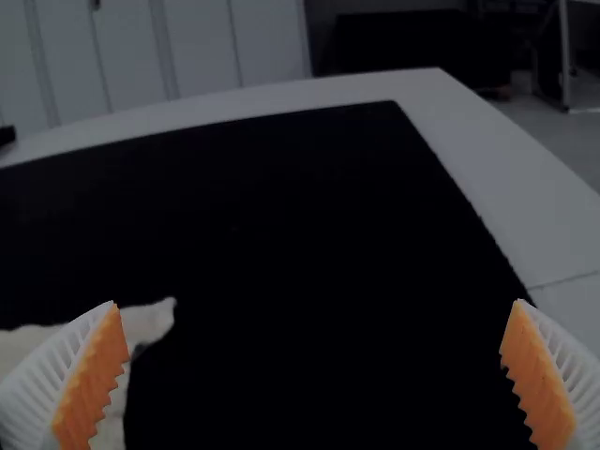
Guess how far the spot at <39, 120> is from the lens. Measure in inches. 130.3 inches
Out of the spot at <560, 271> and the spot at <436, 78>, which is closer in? the spot at <560, 271>
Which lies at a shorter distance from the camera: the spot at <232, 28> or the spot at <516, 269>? the spot at <516, 269>
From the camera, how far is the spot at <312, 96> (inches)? 38.9 inches
